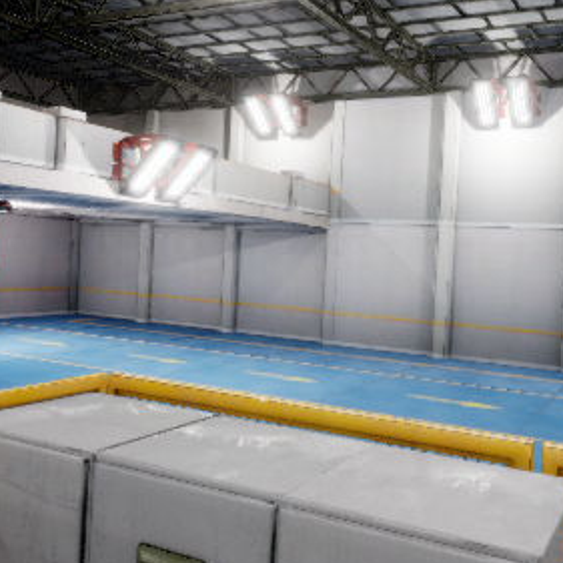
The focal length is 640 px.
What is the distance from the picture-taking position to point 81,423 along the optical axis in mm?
2479

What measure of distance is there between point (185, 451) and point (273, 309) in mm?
20460

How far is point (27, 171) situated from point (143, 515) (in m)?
11.3

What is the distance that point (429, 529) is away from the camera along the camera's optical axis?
1.52m

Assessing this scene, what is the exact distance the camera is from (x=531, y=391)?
14.1 meters

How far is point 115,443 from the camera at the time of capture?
2231 millimetres

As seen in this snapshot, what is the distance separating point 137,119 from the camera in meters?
26.1

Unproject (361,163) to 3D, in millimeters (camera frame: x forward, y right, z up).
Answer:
(20417, 2672, 3798)

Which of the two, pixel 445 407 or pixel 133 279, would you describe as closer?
pixel 445 407

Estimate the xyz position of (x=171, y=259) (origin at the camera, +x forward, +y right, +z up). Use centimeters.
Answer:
(2517, -390, 83)

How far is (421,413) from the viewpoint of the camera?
1184cm

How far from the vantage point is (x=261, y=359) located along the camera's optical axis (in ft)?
58.0

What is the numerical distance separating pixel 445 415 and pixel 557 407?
2.71 metres

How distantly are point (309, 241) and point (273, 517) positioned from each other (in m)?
20.2

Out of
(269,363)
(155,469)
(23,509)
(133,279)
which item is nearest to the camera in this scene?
(155,469)

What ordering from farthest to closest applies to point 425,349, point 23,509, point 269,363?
point 425,349, point 269,363, point 23,509

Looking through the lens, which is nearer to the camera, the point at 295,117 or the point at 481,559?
the point at 481,559

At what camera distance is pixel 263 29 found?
1835 cm

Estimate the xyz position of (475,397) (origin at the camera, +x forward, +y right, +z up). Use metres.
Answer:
(13.32, 4.22, -2.51)

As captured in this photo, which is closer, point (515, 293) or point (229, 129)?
point (515, 293)

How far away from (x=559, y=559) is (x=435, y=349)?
17.7m

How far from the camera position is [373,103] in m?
20.2

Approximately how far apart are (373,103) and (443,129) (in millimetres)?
2702
